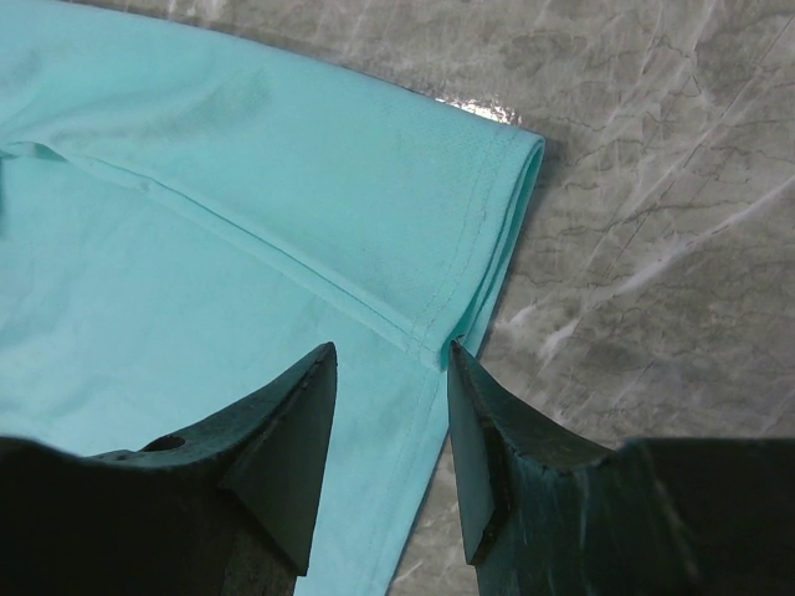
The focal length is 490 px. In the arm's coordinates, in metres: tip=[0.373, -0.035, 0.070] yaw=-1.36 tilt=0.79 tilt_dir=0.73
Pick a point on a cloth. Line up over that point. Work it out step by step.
Cloth: at (225, 204)
Where the gripper would land: (447, 321)
Error right in the image ~ -0.124 m
Error up in the image ~ 0.043 m
Image right, in the arm's axes = (cos(yaw), sin(yaw)) = (cos(-1.36), sin(-1.36)) = (0.209, -0.978)
Image up, in the arm's axes = (-sin(yaw), cos(yaw)) = (0.978, 0.209)
Move = error right * image right + error up * image up = -0.124 * (0.209, -0.978) + 0.043 * (0.978, 0.209) = (0.016, 0.130) m
Target = tip + move = (0.373, -0.035) + (0.016, 0.130) = (0.389, 0.095) m
Length of the move = sqrt(0.016**2 + 0.130**2) = 0.131 m
Already lined up (within 0.02 m)? 0.131 >= 0.02, so no
